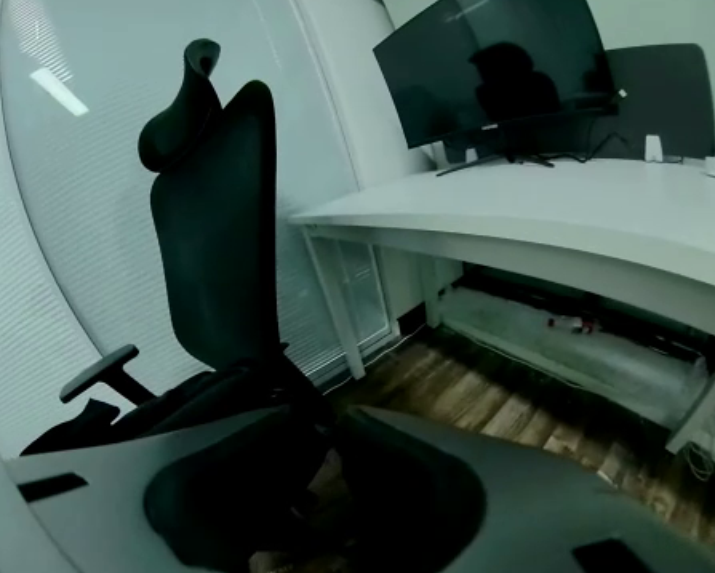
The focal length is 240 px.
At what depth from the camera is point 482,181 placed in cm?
44.9

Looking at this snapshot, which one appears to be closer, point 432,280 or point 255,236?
point 255,236

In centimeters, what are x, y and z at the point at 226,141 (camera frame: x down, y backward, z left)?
(-23.4, -31.4, 20.0)

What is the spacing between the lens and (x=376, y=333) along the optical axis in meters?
1.275

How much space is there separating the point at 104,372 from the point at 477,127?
1235mm

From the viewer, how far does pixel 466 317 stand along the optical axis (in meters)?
1.273

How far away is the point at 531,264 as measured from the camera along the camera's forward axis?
24.0 cm

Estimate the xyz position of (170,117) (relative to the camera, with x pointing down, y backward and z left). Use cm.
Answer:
(-39.7, -38.3, 40.9)

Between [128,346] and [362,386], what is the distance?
94.3 centimetres

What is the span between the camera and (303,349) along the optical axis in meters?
1.042

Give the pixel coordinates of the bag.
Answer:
(195, 418)

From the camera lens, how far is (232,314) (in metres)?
0.392

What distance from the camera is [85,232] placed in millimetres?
482

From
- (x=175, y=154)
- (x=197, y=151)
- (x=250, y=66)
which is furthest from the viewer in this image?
(x=250, y=66)

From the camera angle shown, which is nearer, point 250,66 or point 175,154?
point 175,154

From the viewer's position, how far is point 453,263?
1.486m

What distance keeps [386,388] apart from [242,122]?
1076 mm

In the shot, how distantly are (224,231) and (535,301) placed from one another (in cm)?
147.9
